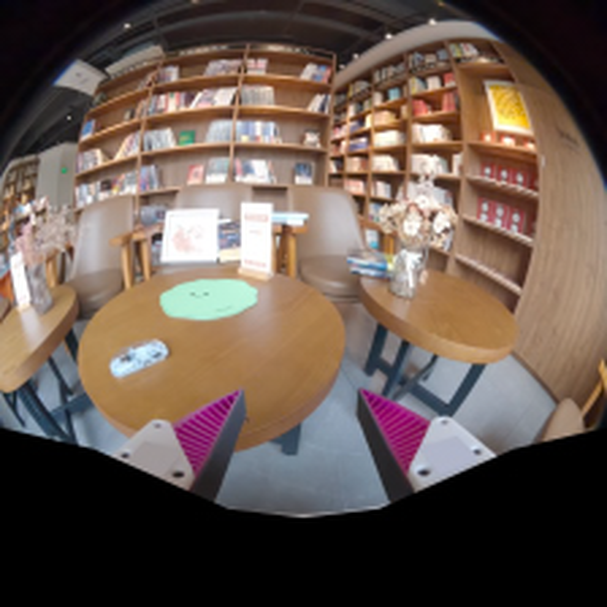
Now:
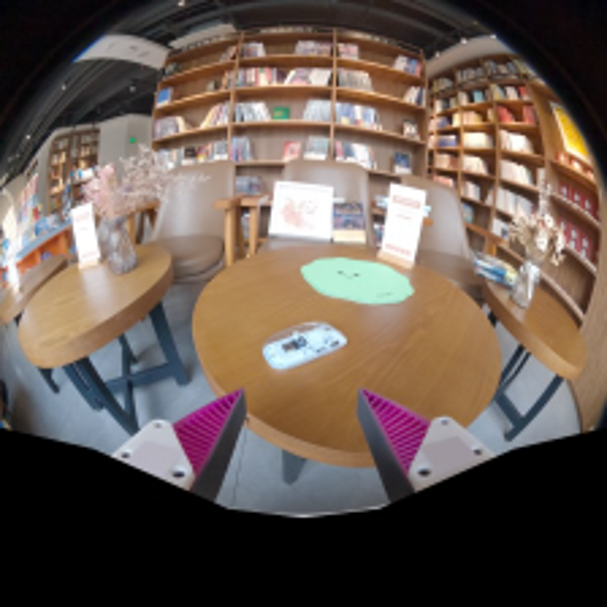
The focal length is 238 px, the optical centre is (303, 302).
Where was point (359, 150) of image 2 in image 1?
[258, 166]
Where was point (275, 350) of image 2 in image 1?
[116, 364]
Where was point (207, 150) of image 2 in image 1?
[120, 181]
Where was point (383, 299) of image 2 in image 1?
[220, 313]
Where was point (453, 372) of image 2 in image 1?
[264, 374]
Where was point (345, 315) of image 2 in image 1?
[178, 332]
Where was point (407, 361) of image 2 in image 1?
[217, 367]
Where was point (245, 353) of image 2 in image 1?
[102, 368]
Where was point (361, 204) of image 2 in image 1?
hidden
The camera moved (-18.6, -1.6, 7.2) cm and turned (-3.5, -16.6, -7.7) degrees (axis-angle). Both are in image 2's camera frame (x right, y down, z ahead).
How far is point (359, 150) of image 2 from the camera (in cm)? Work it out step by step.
In image 1: (258, 166)
Lens distortion: too large to triangulate
Depth ≈ 170.3 cm
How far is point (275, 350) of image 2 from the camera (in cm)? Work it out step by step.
In image 1: (116, 364)
Lens distortion: too large to triangulate
Depth ≈ 29.4 cm
